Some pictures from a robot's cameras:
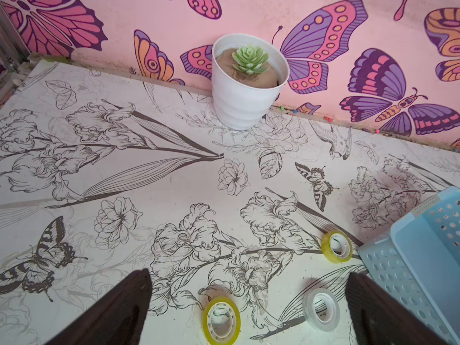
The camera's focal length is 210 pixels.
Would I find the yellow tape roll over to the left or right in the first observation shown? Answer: right
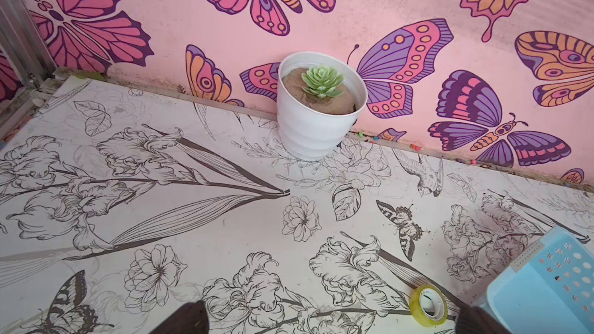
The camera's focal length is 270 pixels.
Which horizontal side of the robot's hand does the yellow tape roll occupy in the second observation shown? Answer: right
